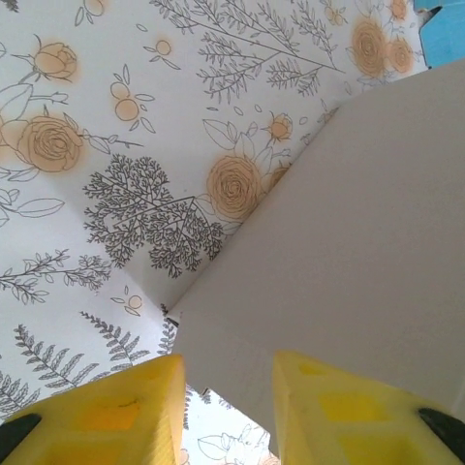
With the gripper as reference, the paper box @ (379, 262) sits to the right.
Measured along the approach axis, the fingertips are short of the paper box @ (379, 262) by five centimetres.
